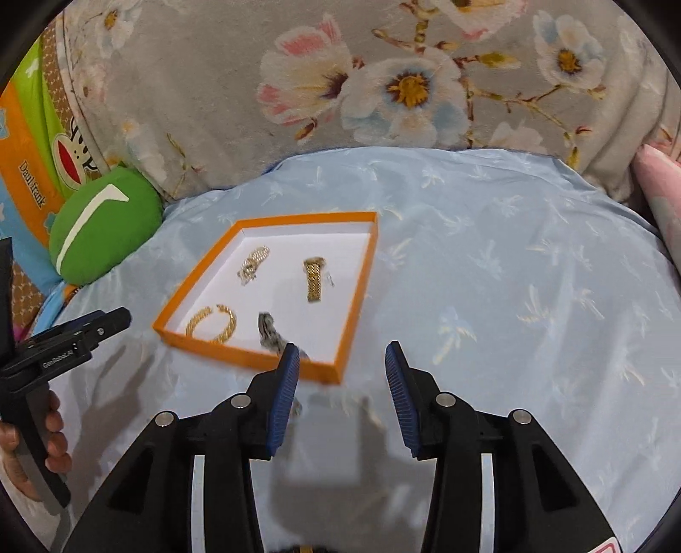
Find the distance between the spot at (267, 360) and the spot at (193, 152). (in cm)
Approximately 50.3 centimetres
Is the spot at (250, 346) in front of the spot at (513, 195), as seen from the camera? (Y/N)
Y
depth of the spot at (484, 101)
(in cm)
Approximately 31.5 centimetres
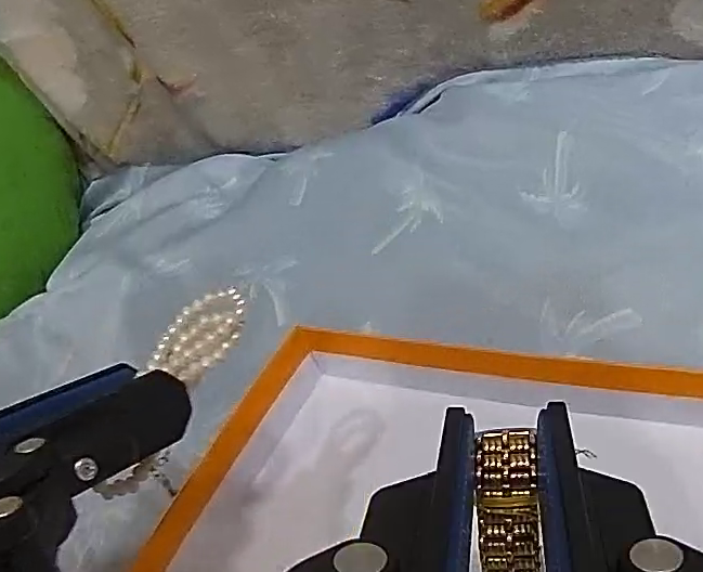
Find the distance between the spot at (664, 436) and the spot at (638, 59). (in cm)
Approximately 22.4 centimetres
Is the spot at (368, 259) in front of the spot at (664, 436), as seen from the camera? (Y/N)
N
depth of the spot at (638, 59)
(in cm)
Approximately 34.0 centimetres
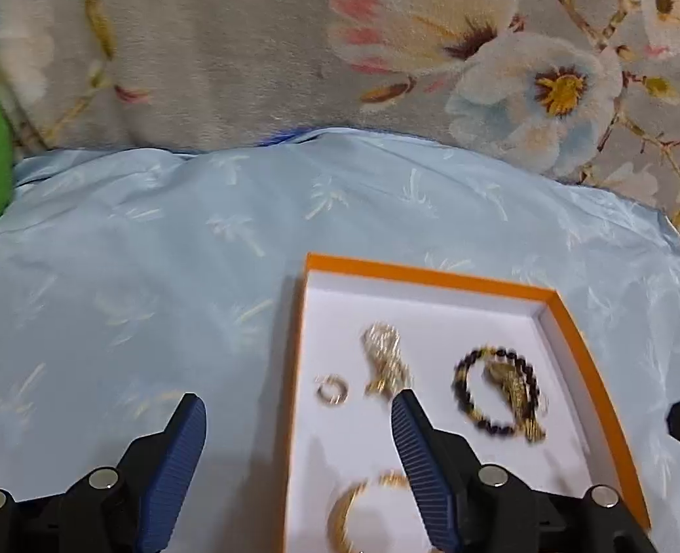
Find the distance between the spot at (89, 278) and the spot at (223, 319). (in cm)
Approximately 10.9 centimetres
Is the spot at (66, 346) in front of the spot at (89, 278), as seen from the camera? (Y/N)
Y
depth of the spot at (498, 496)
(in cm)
Approximately 6.9 centimetres
